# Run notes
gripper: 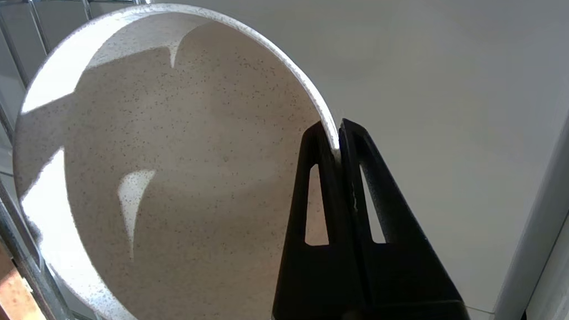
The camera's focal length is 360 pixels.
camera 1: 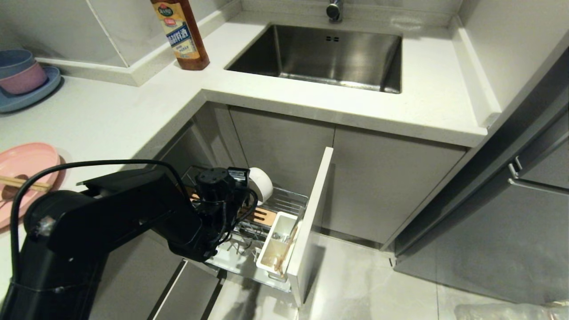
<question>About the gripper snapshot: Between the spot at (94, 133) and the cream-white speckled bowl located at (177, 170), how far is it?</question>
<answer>43 millimetres</answer>
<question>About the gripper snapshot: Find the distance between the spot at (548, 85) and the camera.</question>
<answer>Maybe 177 millimetres.</answer>
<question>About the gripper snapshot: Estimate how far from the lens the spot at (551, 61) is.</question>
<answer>171 millimetres from the camera.</answer>
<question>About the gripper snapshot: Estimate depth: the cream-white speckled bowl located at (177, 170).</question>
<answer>The depth is 193 millimetres.</answer>
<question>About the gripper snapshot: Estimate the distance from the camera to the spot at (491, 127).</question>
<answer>Estimated at 200 millimetres.</answer>
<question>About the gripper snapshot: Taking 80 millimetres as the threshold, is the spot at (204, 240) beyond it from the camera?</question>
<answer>yes</answer>
